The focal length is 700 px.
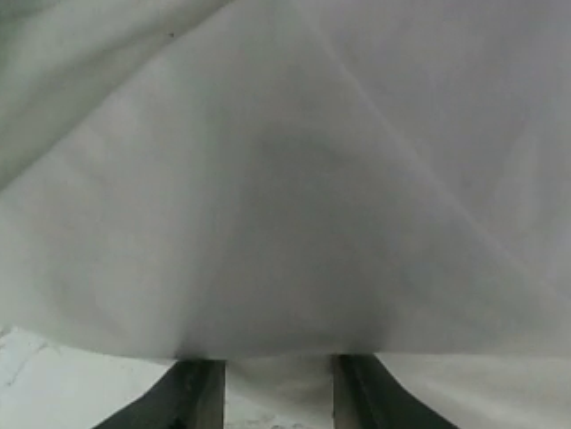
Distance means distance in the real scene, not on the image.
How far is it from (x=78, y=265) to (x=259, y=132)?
0.153 ft

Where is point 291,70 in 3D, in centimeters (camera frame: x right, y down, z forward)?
(0.1, -2.6, 13.0)

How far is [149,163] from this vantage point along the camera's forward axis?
136mm

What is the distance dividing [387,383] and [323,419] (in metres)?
0.052

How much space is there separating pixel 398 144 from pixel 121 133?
53 millimetres

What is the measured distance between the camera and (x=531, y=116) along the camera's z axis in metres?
0.132

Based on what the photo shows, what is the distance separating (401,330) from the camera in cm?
14.8

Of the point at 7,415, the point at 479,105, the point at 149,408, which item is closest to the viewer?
the point at 149,408

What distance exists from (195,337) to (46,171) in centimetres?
4.7

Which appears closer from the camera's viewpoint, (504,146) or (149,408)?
(149,408)

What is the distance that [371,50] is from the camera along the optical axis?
12.8cm

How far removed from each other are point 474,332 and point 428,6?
6.7 centimetres

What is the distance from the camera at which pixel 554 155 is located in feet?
0.439

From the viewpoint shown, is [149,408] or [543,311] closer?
[149,408]

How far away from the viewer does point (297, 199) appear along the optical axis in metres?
0.139

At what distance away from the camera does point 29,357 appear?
0.510ft

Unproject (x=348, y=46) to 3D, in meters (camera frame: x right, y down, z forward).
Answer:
(0.011, -0.030, 0.128)

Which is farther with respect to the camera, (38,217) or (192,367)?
(38,217)

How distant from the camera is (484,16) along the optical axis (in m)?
0.125

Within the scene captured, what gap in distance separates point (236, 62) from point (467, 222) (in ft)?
0.178

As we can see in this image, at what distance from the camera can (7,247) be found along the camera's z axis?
142 mm

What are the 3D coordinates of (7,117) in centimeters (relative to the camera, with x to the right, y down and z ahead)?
(-5.2, -1.8, 13.2)

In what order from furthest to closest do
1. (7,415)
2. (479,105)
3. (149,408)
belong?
(7,415), (479,105), (149,408)
